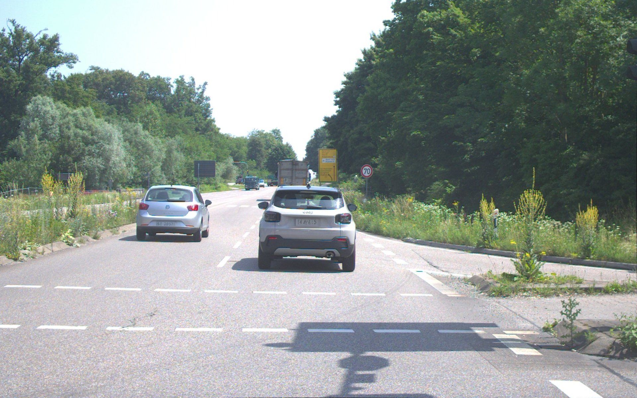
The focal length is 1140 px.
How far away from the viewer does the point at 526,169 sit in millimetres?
46502

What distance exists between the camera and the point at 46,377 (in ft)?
30.1

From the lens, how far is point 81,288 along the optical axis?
16.5m

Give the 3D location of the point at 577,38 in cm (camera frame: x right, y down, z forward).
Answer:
(852, -508, 3709)

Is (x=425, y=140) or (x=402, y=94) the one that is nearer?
(x=425, y=140)

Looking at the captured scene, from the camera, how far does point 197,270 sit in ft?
67.5

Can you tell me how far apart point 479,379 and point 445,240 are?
2185 cm

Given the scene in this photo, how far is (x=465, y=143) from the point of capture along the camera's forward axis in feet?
156

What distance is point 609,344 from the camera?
10.7 m

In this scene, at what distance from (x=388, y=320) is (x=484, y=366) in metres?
3.64

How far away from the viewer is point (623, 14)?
35226mm

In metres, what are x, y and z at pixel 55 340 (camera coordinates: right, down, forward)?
(-2.58, 1.43, 11.25)

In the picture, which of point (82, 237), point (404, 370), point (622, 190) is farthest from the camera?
point (622, 190)

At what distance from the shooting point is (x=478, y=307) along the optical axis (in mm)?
15305

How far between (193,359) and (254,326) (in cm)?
264

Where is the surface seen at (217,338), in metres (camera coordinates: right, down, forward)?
(-1.02, 1.46, 11.67)

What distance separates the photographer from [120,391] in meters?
8.55

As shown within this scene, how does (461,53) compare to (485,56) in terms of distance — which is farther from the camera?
(461,53)

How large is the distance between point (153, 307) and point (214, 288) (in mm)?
2916

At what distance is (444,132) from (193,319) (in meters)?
36.0

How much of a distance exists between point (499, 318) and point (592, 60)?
25075mm

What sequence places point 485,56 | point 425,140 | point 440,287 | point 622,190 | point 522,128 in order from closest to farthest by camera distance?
1. point 440,287
2. point 622,190
3. point 522,128
4. point 485,56
5. point 425,140

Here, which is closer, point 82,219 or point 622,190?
point 82,219
